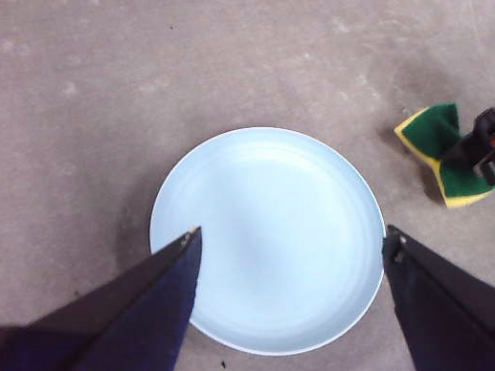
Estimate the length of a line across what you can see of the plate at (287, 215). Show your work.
Real size ≈ 19.9 cm
Edges: (214, 137), (329, 342)
Apparent size = √((329 - 214)² + (342 - 137)²) = 235 px
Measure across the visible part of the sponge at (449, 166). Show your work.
Real size ≈ 10.6 cm
Edges: (421, 110), (468, 203)
Apparent size = √((468 - 421)² + (203 - 110)²) = 104 px
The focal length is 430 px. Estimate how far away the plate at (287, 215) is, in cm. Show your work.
Distance from the camera = focal length × real size / apparent size = 430 × 19.9 / 235 = 36.4 cm
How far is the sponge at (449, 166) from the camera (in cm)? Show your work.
Distance from the camera = focal length × real size / apparent size = 430 × 10.6 / 104 = 43.8 cm
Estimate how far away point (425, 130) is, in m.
0.452
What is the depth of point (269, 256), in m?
0.377
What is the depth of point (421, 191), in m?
0.454
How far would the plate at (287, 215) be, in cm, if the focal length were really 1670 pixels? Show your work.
Distance from the camera = focal length × real size / apparent size = 1670 × 19.9 / 235 = 141.4 cm
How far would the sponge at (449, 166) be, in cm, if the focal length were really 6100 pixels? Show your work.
Distance from the camera = focal length × real size / apparent size = 6100 × 10.6 / 104 = 621.7 cm
